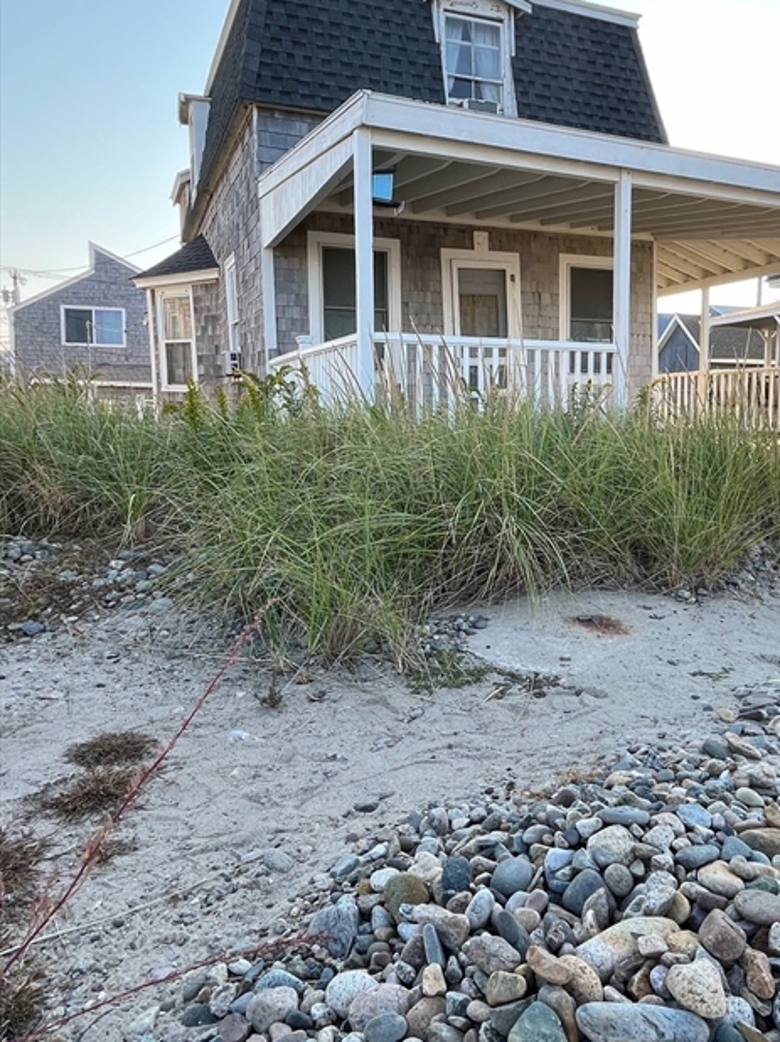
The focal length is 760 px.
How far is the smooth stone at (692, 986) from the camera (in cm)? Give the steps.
Edge pixels: (707, 959), (707, 1020)
True span ≈ 9.0 cm
Apparent span = 1020 − 959 = 61 px
Distance from the camera = focal length × true span / apparent span = 760 × 9.0 / 61 = 112.1 cm
